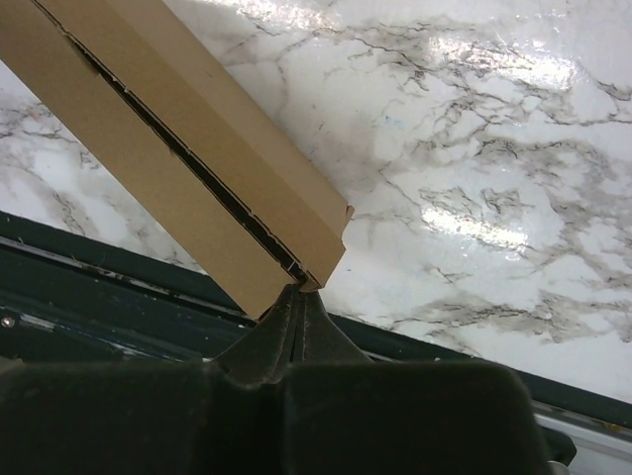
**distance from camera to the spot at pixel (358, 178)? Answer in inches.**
Approximately 11.0 in.

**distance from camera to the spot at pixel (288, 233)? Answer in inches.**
Approximately 6.3 in.

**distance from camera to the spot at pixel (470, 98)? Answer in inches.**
Approximately 9.9 in.

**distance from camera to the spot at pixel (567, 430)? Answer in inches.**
Approximately 12.6 in.

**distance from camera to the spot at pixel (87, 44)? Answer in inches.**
Approximately 6.1 in.

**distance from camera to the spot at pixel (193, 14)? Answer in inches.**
Approximately 10.3 in.

